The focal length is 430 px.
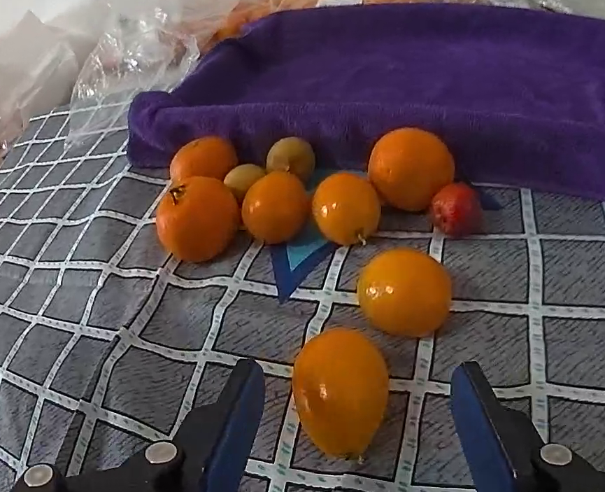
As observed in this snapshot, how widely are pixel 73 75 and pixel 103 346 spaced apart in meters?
0.549

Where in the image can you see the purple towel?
(444, 91)

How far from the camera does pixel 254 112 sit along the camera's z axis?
0.235m

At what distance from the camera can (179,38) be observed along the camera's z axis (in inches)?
15.15

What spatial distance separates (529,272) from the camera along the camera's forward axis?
0.158m

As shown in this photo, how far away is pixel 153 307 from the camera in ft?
0.633

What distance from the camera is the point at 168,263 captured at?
0.211m

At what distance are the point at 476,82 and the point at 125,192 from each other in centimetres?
24.9

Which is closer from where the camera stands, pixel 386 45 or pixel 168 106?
pixel 168 106

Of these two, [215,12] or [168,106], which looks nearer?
[168,106]

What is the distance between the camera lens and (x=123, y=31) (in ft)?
1.350

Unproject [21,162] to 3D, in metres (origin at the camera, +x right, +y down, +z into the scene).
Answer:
(-0.306, -0.091, 0.388)

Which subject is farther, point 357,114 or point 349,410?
point 357,114

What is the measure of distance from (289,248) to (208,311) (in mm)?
48

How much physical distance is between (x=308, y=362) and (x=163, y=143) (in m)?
0.197

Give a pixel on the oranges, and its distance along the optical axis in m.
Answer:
(340, 401), 0.122 m

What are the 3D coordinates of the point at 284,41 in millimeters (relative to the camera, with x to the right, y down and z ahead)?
(-21, -191, 373)

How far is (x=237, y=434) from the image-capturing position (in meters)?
0.089

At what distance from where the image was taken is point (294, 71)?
341 mm
